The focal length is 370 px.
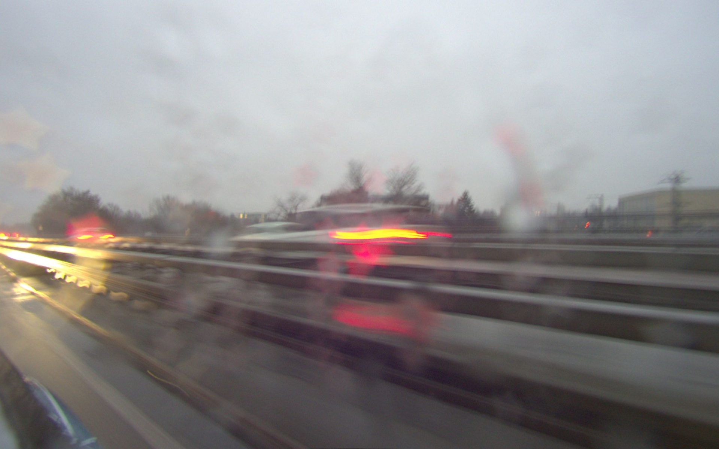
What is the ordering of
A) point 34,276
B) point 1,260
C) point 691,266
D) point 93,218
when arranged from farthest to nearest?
point 93,218
point 1,260
point 34,276
point 691,266

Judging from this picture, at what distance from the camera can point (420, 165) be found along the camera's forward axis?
22.5ft

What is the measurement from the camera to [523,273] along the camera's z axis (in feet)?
12.6

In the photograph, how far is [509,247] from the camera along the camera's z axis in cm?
352

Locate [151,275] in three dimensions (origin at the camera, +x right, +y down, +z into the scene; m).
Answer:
(-4.94, 1.23, 9.08)

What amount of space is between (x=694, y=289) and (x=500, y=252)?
4.82 ft

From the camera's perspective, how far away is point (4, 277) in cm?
1213

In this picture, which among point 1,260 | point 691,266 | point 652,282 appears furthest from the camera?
point 1,260

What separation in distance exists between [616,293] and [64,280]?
12.0 metres

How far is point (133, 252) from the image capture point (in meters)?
10.4

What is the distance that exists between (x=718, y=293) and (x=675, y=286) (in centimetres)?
27

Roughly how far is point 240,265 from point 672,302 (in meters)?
6.09

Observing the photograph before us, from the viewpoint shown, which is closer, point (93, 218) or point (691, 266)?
point (691, 266)

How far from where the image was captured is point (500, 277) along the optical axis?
157 inches

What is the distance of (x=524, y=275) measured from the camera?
381cm

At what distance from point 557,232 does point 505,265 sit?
635 millimetres

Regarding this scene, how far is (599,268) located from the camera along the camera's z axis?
126 inches

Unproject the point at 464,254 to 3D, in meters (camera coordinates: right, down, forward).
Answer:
(1.14, 0.31, 3.85)

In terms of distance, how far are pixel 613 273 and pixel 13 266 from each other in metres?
18.8

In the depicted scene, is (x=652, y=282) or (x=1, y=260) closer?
(x=652, y=282)

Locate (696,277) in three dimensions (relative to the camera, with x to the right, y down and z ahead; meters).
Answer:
(2.61, 0.41, 2.85)

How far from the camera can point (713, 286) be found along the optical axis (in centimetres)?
291

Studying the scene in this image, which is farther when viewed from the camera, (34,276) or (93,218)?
(93,218)
